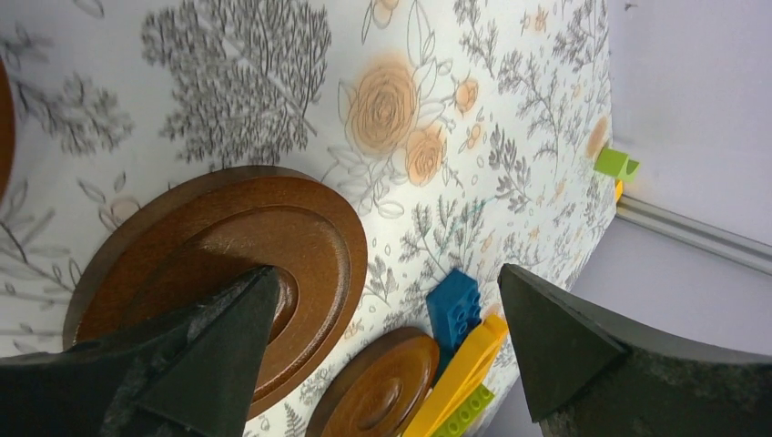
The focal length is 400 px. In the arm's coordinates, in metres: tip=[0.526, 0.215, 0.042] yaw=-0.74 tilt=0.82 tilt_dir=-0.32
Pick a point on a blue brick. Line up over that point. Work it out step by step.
Blue brick: pixel (454, 298)
Going straight down, the gripper lands at: (343, 242)
Error right in the image ≈ 0.081 m
Error up in the image ≈ -0.083 m
Image right, in the arm's axes = (cos(yaw), sin(yaw)) = (cos(-0.74), sin(-0.74)) = (0.738, -0.674)
Image up, in the arm's axes = (-sin(yaw), cos(yaw)) = (0.674, 0.738)
Move = error right · image right + error up · image up = 0.081 · (0.738, -0.674) + (-0.083) · (0.674, 0.738) = (0.004, -0.116) m
New position = tip + move = (0.526, 0.215) + (0.004, -0.116) = (0.530, 0.099) m
Distance to move = √(0.004² + (-0.116)²) = 0.116 m
Lined up before moving (within 0.02 m)? 0.116 ≥ 0.02, so no
